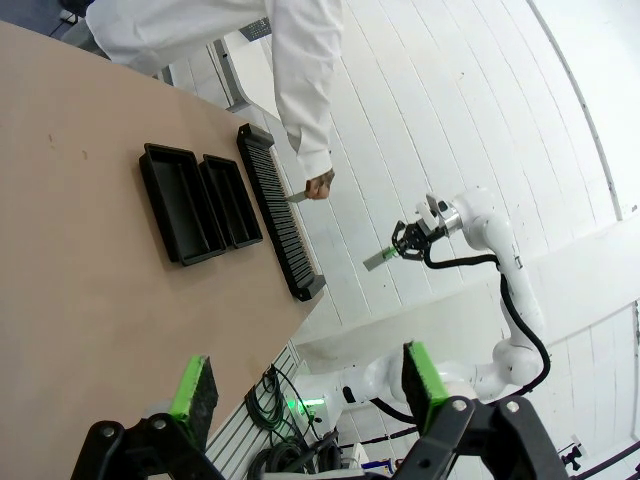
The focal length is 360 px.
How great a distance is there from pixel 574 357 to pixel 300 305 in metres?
1.87

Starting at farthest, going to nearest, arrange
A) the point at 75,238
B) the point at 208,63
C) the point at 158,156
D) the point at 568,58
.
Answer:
1. the point at 208,63
2. the point at 568,58
3. the point at 158,156
4. the point at 75,238

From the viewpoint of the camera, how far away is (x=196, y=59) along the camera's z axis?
2224 mm

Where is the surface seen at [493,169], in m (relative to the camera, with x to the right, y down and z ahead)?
(0.973, -0.420, 1.835)

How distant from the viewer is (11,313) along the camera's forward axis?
23.2 cm

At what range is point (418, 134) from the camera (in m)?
1.94

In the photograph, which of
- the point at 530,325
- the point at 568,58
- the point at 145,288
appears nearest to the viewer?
the point at 145,288

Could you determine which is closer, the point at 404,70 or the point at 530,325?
the point at 530,325

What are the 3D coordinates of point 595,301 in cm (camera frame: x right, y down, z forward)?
(161.3, 33.2, 165.9)

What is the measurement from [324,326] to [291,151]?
1.08 meters

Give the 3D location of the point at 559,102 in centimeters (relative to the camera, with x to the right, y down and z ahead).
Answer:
(140.1, -82.9, 166.7)

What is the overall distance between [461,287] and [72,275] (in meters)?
1.95

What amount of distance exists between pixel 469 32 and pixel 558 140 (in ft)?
2.71

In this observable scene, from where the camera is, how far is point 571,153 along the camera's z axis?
1678 millimetres

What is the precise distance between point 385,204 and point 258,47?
43.02 inches

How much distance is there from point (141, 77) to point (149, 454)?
0.64m

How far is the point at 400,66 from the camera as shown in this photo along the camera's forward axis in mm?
1924

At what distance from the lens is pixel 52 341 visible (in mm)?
268

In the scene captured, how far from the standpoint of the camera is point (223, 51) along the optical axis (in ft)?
3.67

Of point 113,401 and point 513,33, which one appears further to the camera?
point 513,33

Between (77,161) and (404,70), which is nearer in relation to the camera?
(77,161)

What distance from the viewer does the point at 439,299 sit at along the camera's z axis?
1954 millimetres

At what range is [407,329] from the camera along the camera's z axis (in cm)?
201.7
